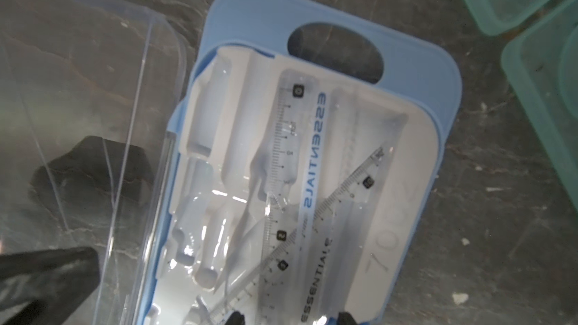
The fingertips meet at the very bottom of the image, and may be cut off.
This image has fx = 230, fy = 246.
### Is the set square at x=333, y=203 to your left, gripper-wise? Yes or no?
No.

### How far away is the ruler at x=297, y=153 from the hand's fingertips, in millimeters?
63

### 40 millimetres forward along the gripper axis — would that still leave it short of the set square at x=333, y=203? Yes or no?
No.

### In its own camera frame, must the tool tip rise or drop to point straight at the set square at x=333, y=203?
up

